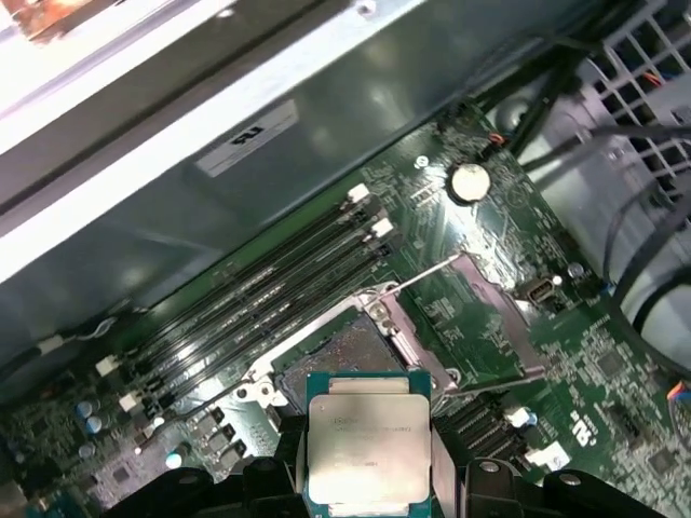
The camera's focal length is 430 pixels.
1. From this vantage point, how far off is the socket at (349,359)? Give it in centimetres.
22.0 cm
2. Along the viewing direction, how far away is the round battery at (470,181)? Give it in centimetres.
22.4 cm
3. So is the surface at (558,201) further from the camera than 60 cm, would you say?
no
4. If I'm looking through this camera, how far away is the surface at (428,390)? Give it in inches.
6.1 in
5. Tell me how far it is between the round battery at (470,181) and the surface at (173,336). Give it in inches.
6.8 in
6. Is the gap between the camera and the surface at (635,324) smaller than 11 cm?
no
